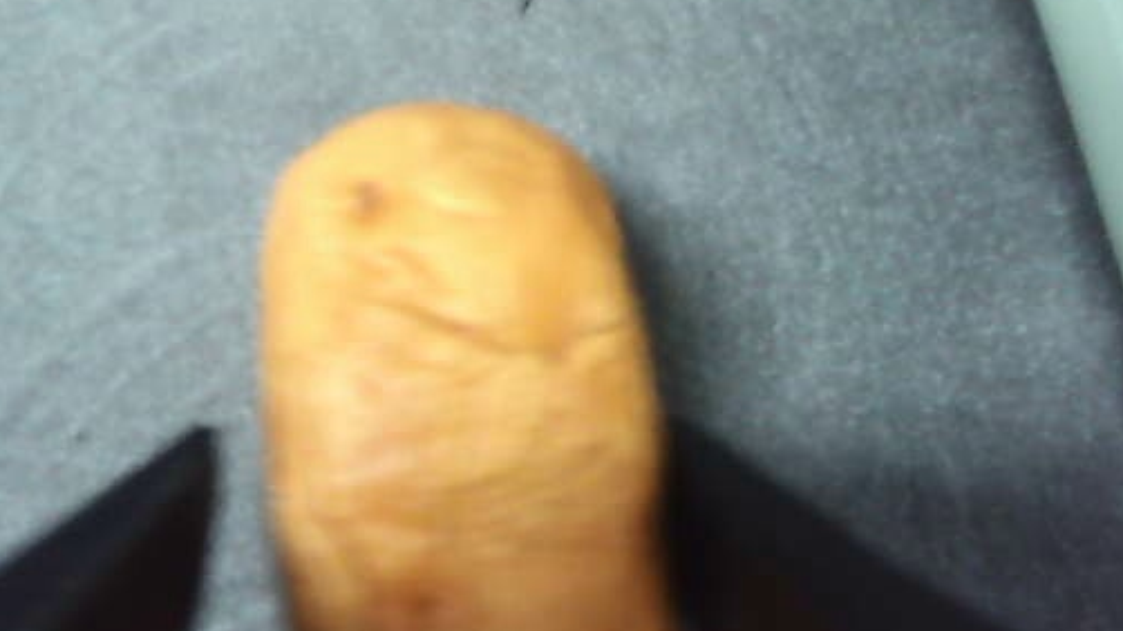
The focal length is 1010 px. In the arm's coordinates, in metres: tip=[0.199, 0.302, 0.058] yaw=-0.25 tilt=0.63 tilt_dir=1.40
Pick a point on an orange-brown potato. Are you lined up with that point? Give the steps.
Orange-brown potato: pixel (466, 424)
Spot straight below the gripper: (444, 455)
Gap right in the image ≈ 0.002 m
Gap up in the image ≈ 0.003 m
Image right, in the arm's axes = (cos(yaw), sin(yaw)) = (cos(-0.25), sin(-0.25)) = (0.969, -0.247)
Image up, in the arm's axes = (-sin(yaw), cos(yaw)) = (0.247, 0.969)
Move = gap right · image right + gap up · image up = 0.002 · (0.969, -0.247) + 0.003 · (0.247, 0.969) = (0.003, 0.002) m
Target = tip + move = (0.199, 0.302) + (0.003, 0.002) = (0.202, 0.304) m
Distance to move = √(0.003² + 0.002²) = 0.004 m
Lined up (within 0.02 m)? 0.004 < 0.02, so yes
